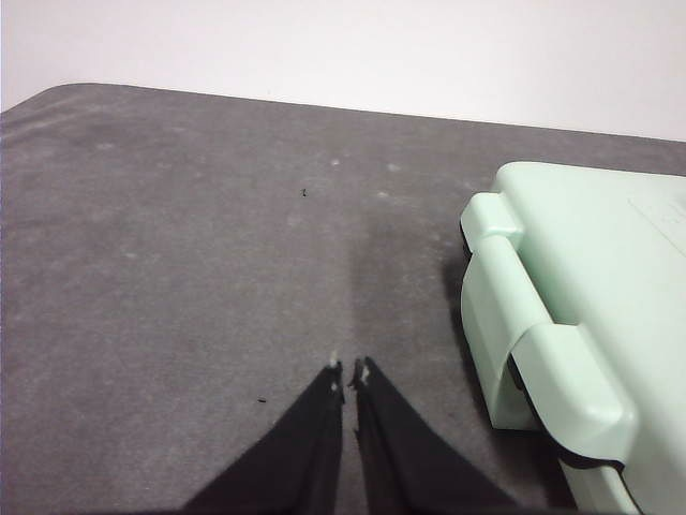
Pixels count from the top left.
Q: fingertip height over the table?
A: I'd estimate 113 millimetres.
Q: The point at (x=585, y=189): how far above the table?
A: Its height is 88 millimetres.
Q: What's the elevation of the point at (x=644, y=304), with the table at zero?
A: It's 87 millimetres up.
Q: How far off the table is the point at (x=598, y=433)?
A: Its height is 69 millimetres.
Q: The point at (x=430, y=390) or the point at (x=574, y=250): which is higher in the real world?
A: It's the point at (x=574, y=250).
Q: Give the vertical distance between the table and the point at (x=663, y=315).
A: It's 87 millimetres up.
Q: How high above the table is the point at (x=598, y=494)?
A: Its height is 42 millimetres.
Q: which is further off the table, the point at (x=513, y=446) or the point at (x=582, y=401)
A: It's the point at (x=582, y=401).
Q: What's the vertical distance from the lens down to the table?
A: It's 205 millimetres up.
